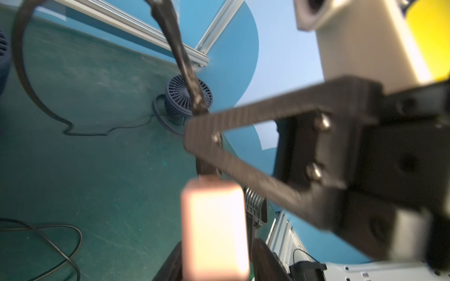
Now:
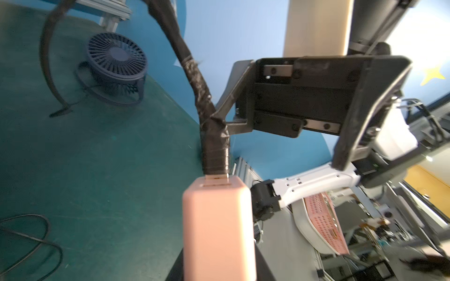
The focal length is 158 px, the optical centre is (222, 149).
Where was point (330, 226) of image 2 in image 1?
out of view
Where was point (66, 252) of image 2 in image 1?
[82, 279]
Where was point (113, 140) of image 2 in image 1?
[163, 166]
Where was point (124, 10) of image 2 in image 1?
[204, 59]
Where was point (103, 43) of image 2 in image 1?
[181, 82]
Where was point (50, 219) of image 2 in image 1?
[84, 235]
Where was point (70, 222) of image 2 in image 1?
[99, 243]
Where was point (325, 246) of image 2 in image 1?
out of view
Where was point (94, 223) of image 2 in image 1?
[118, 253]
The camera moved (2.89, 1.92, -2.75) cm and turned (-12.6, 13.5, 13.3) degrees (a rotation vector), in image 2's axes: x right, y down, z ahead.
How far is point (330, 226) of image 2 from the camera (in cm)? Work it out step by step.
Match in image 1: out of view, so can't triangulate
Depth ≈ 67.3 cm
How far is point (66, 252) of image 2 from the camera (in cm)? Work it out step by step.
Match in image 1: (82, 279)
Lens distortion: small, but non-square pixels can throw off triangulation
Depth ≈ 20.7 cm
